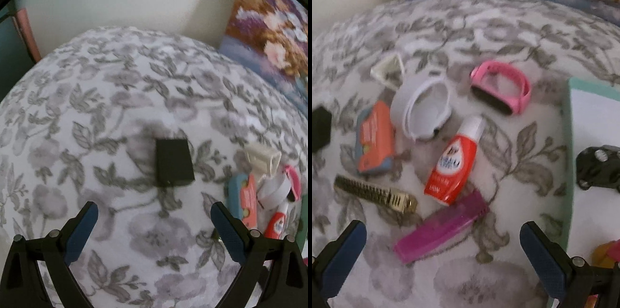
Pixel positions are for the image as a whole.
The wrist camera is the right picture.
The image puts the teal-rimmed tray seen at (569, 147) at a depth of 125 mm.
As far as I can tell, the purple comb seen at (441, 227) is 127 mm from the camera.
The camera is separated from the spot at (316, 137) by 164 mm.
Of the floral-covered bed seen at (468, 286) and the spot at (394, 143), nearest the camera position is the floral-covered bed seen at (468, 286).
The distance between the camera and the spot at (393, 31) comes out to 255 mm.
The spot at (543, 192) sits 134 mm from the camera.
